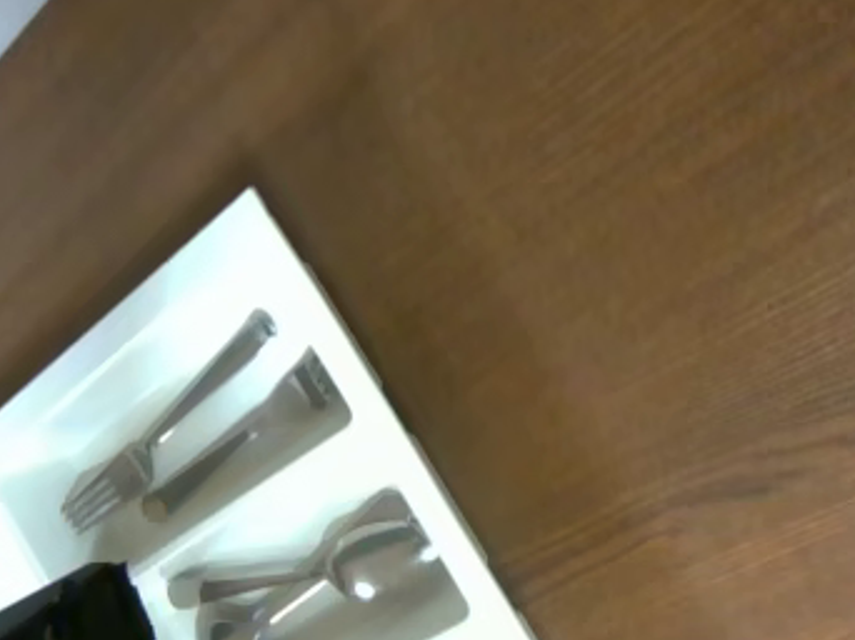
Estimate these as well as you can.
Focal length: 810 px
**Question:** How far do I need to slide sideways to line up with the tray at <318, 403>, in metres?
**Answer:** I'd say 0.104 metres left.

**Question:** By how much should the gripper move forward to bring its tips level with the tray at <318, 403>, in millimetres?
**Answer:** Estimated 283 millimetres.

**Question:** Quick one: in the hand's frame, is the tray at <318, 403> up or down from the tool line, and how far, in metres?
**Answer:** The gripper should go 0.144 metres down.

